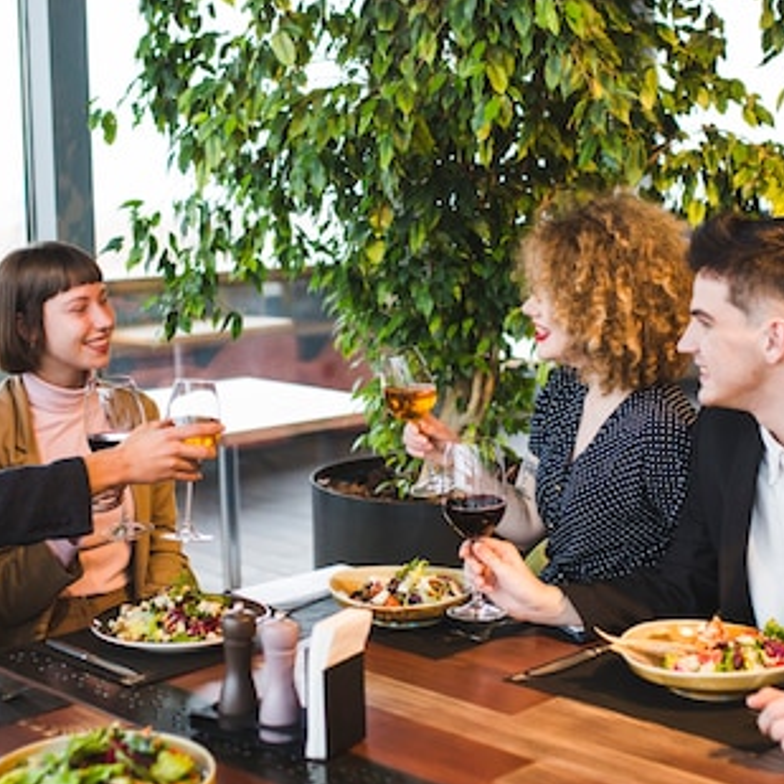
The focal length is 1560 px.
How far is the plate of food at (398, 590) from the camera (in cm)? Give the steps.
Edges: (334, 600), (467, 589)
Real span across the line of sight ≈ 22.3 cm
Span in the image = √((467 − 334)² + (600 − 589)²) = 133 px
Distance from the camera = focal length × real span / span in the image = 1560 × 22.3 / 133 = 261.6 cm
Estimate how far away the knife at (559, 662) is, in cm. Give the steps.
Edges: (513, 682), (609, 647)
Real span across the line of sight ≈ 15.0 cm
Span in the image = √((609 − 513)² + (682 − 647)²) = 102 px
Distance from the camera = focal length × real span / span in the image = 1560 × 15.0 / 102 = 229.4 cm
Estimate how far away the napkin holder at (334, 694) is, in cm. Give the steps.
Edges: (337, 612), (329, 760)
Real span across the line of sight ≈ 18.8 cm
Span in the image = √((337 − 329)² + (760 − 612)²) = 148 px
Distance from the camera = focal length × real span / span in the image = 1560 × 18.8 / 148 = 198.2 cm
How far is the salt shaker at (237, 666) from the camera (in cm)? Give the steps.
Edges: (238, 602), (238, 730)
Real span across the line of sight ≈ 16.9 cm
Span in the image = 730 − 602 = 128 px
Distance from the camera = focal length × real span / span in the image = 1560 × 16.9 / 128 = 206.0 cm
